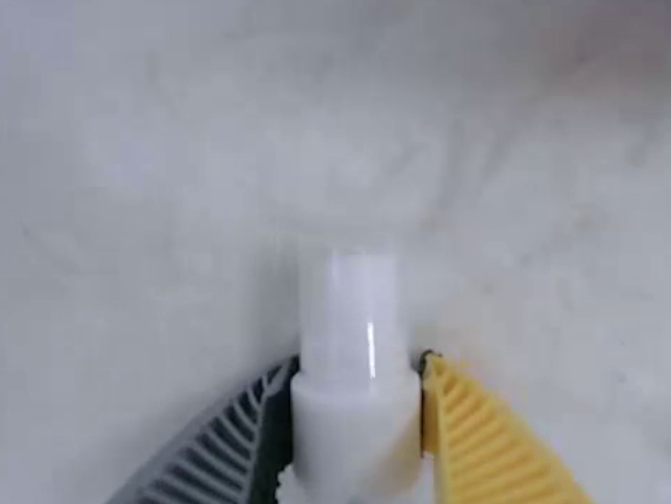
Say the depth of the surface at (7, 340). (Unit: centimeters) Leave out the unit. 12.1
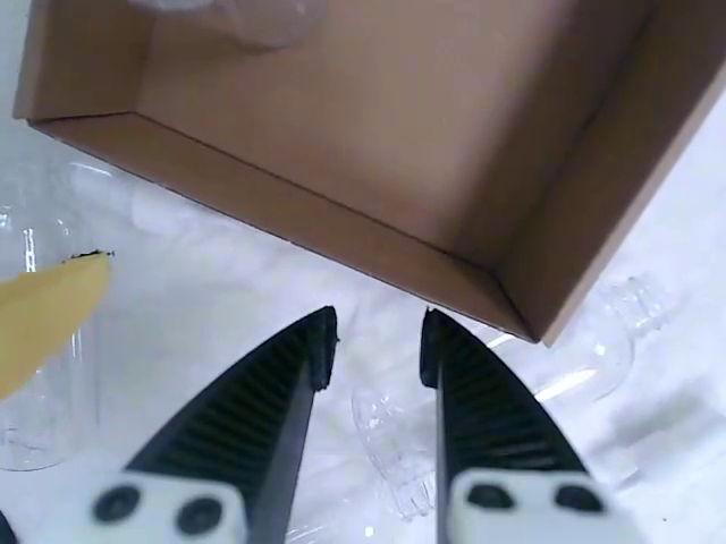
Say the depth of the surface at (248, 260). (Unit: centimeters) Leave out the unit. 19.7
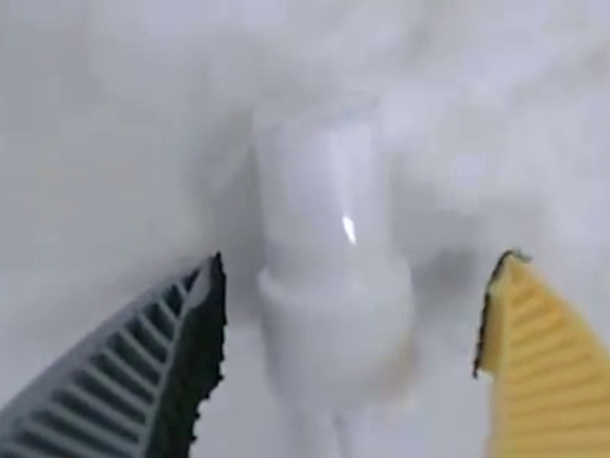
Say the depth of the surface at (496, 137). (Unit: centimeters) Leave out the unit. 12.8
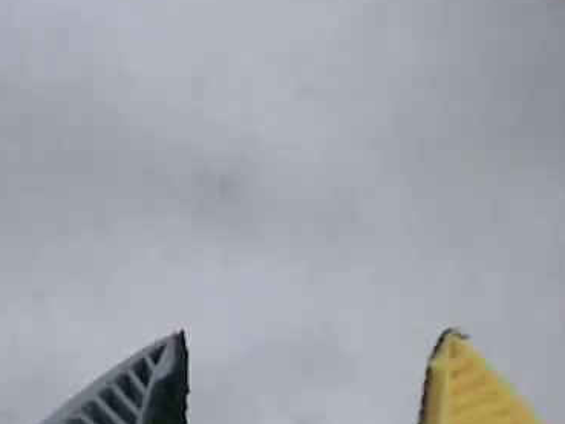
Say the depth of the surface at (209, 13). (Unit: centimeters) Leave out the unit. 16.8
